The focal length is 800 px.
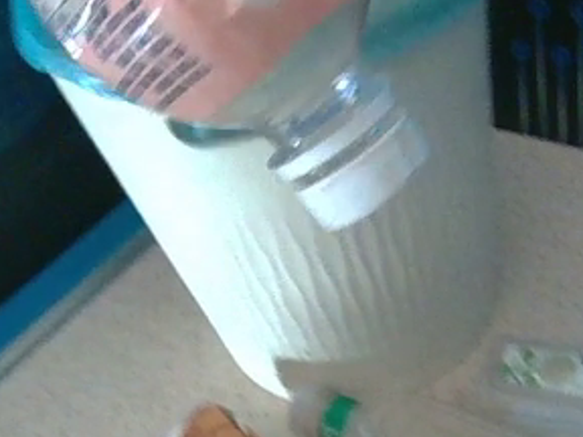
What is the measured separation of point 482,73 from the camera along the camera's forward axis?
0.46m

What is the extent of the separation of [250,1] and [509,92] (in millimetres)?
613

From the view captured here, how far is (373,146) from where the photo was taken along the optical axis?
0.16m

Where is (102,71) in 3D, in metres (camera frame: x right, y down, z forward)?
(-0.036, -0.027, 0.155)

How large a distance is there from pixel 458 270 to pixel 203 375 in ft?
0.74

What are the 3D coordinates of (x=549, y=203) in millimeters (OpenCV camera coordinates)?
(210, -11, 658)

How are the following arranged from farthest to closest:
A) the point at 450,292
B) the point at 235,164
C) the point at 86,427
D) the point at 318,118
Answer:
the point at 86,427
the point at 450,292
the point at 235,164
the point at 318,118

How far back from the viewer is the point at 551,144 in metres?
0.71

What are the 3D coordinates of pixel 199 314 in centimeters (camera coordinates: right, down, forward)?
(-7.9, 8.2, 67.1)

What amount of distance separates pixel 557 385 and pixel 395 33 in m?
0.23

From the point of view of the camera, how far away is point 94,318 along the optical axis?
707 mm

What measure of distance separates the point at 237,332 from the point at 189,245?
0.09 meters

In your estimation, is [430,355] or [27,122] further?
[27,122]

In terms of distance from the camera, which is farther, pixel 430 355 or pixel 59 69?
pixel 430 355

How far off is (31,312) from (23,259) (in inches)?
2.12

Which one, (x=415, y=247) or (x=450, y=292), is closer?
(x=415, y=247)

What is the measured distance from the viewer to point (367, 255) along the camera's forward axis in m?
0.46

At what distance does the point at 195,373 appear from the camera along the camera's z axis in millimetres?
620

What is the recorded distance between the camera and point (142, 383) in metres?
0.63

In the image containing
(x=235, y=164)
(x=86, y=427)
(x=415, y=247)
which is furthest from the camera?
(x=86, y=427)

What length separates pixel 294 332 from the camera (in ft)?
1.65

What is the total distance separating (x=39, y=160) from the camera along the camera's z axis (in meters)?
0.77

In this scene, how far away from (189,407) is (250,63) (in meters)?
0.48
